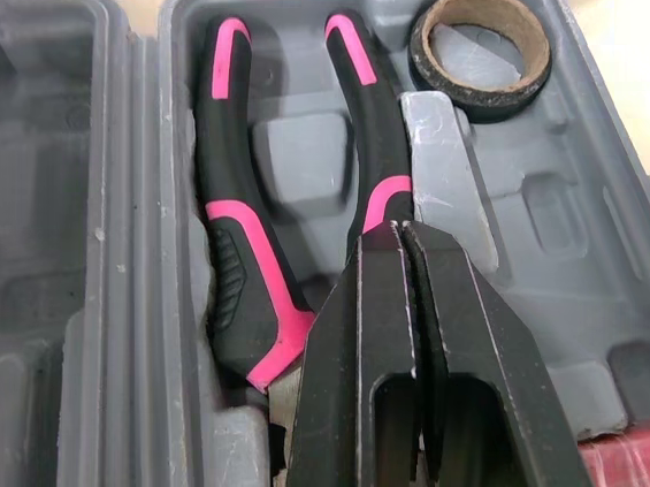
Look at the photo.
Grasp planning: width of the tape roll near [488, 8] in centimeters? ~3.7 centimeters
